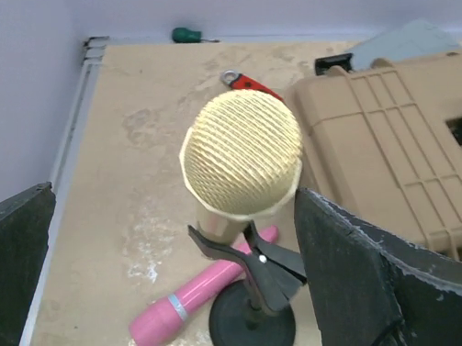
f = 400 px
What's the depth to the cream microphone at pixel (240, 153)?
Approximately 144 mm.

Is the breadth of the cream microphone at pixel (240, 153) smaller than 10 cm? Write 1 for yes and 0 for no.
1

